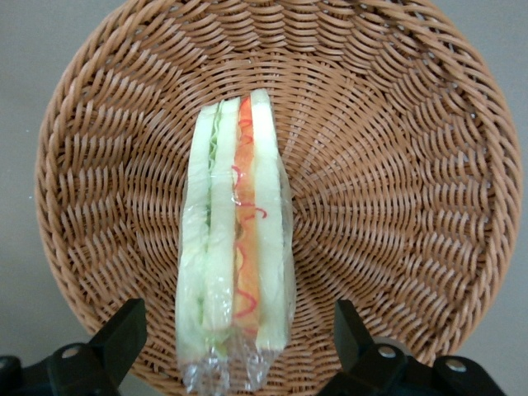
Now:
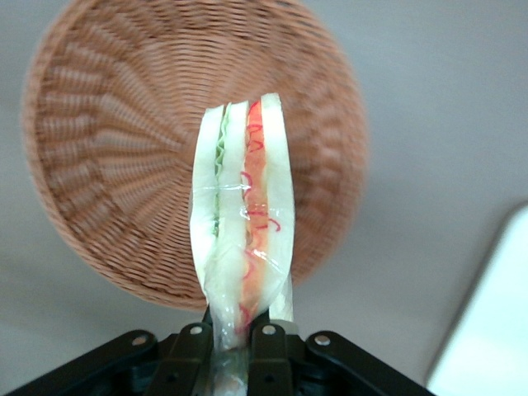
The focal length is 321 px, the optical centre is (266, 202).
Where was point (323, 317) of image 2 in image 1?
out of view
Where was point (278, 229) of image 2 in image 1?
moved
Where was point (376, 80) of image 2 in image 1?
hidden
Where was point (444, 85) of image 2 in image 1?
out of view
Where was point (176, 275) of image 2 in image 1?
hidden
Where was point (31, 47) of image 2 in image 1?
[69, 35]
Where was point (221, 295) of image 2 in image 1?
moved
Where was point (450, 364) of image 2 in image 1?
out of view
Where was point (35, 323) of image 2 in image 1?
out of view
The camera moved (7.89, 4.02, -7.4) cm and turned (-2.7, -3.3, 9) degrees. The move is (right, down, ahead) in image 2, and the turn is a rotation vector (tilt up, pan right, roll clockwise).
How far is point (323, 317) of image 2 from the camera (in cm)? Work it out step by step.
Match in image 1: out of view, so can't triangulate
Depth by eye: about 36.4 cm
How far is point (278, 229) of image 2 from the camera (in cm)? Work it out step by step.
Match in image 1: it moved, so can't triangulate
Depth by eye: about 15.0 cm
